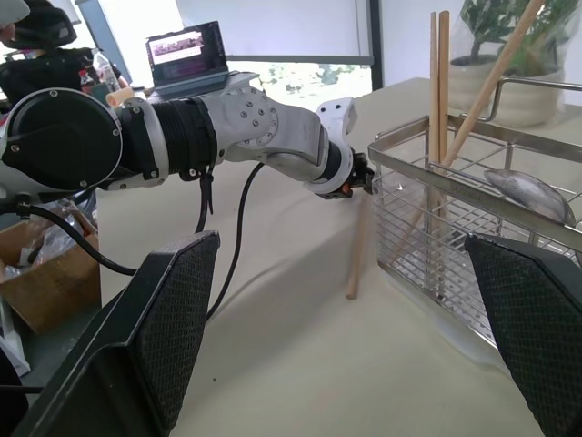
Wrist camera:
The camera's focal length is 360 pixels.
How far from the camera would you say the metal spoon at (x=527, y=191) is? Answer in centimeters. 18.6cm.
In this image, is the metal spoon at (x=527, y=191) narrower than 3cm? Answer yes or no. Yes.
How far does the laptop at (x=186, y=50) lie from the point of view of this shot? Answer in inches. 53.1in.
